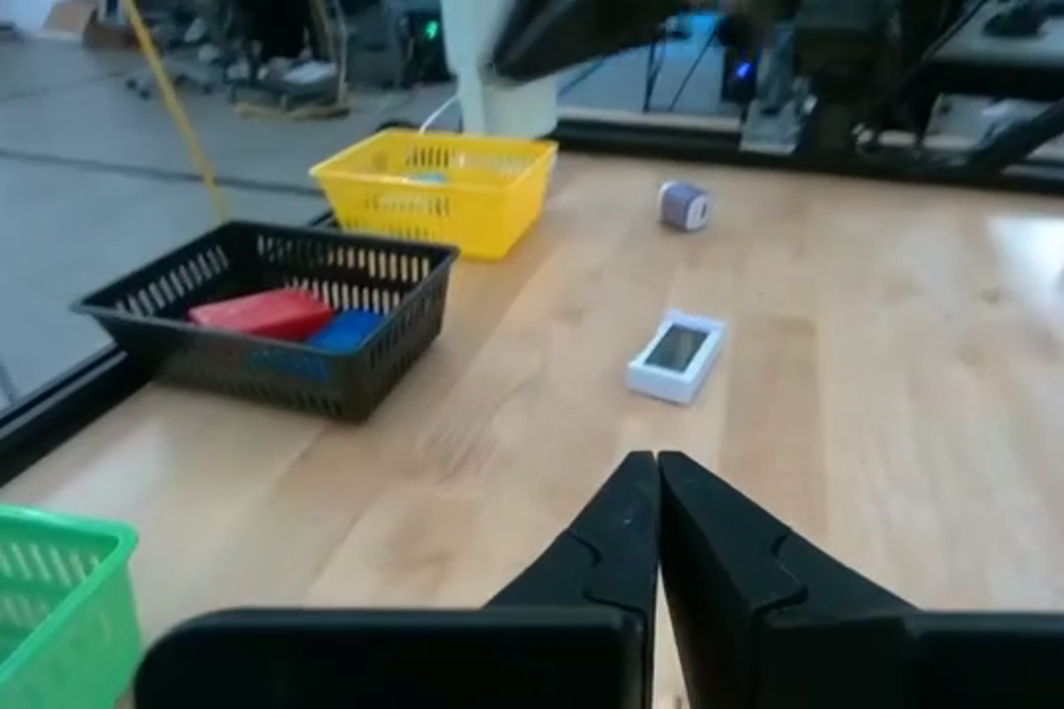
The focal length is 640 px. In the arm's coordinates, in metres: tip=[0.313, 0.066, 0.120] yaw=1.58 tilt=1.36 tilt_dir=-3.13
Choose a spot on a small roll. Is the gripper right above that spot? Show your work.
Small roll: pixel (684, 205)
Where the gripper would land: below the picture
Offset right in the picture ≈ 0.060 m
Offset up in the picture ≈ 0.400 m
Picture right, in the arm's axes = (cos(yaw), sin(yaw)) = (cos(1.58), sin(1.58)) = (-0.009, 1.000)
Picture up, in the arm's axes = (-sin(yaw), cos(yaw)) = (-1.000, -0.009)
Move = offset right × picture right + offset up × picture up = 0.060 × (-0.009, 1.000) + 0.400 × (-1.000, -0.009) = (-0.401, 0.056) m
Goal = tip + move = (0.313, 0.066) + (-0.401, 0.056) = (-0.088, 0.122) m
Length of the move = √((-0.401)² + 0.056²) = 0.405 m
Lined up (within 0.02 m)? 0.405 ≥ 0.02, so no
